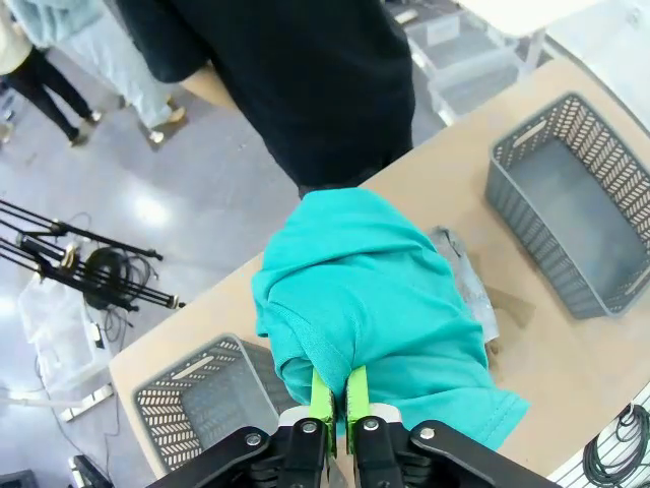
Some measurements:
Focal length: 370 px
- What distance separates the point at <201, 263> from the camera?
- roughly 169.5 cm
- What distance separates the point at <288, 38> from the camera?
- roughly 40.5 cm
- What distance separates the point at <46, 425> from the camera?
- roughly 167.7 cm
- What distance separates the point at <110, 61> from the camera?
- roughly 139.4 cm
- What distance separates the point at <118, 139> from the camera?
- roughly 214.6 cm
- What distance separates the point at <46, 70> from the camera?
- roughly 180.0 cm
